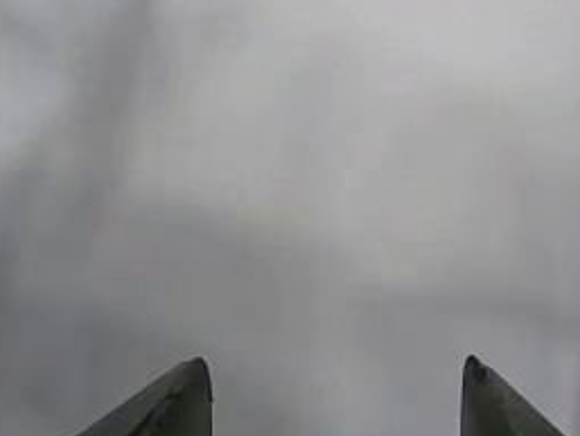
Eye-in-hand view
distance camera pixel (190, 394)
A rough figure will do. 5 in
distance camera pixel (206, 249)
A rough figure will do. 9 in
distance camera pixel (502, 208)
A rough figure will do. 7 in
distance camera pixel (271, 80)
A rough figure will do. 8 in
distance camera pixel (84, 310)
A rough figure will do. 9 in
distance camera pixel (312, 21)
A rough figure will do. 8 in
